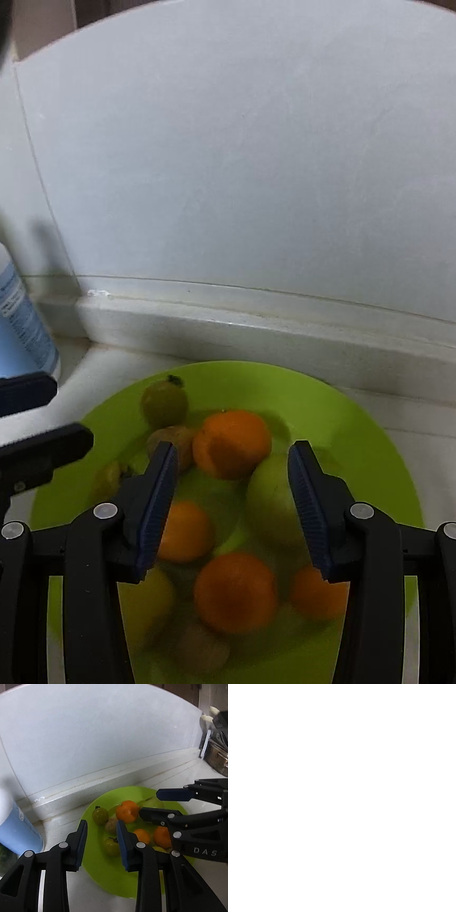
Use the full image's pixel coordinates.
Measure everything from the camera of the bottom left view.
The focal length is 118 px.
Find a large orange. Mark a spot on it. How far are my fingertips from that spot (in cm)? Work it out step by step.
Where the fingertips would meet: at (101, 824), depth ≈ 13.1 cm
Large orange: at (126, 811), depth ≈ 18.7 cm
Forward = object depth − fingertip depth = 18.7 − 13.1 = 5.6 cm
Right of the fingertips ≈ 4.1 cm
Down from the fingertips ≈ -0.5 cm
Total distance = √(forward² + right² + down²) = √(5.6² + 4.1² + (-0.5)²) = 7.0 cm
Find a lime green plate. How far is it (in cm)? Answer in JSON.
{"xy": [103, 870], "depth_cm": 14.1}
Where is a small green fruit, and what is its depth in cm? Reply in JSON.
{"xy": [100, 815], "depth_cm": 19.3}
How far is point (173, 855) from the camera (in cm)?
6.1
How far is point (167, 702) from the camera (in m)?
0.19
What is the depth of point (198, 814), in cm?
7.7
